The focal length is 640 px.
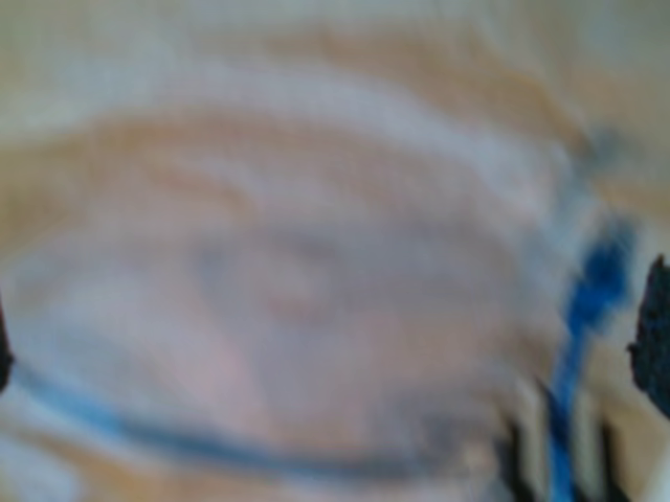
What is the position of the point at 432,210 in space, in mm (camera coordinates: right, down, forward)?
(40, -17, 251)

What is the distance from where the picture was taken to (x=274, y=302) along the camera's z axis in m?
0.29

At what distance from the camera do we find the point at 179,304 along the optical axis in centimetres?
30.1

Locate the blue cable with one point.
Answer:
[586,314]

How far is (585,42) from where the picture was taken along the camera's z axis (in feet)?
0.67

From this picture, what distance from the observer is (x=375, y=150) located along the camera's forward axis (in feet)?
0.77

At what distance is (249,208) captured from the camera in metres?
0.26

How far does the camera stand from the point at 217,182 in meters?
0.26

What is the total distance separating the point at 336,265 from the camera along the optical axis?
0.905 ft

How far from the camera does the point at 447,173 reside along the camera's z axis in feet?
0.78

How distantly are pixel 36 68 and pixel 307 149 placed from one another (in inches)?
3.98

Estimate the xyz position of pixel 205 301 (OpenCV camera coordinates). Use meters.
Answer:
(-0.059, 0.022, 0.298)

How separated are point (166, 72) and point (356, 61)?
2.64 inches

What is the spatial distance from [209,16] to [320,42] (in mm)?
38

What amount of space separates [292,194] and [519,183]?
8.7 centimetres
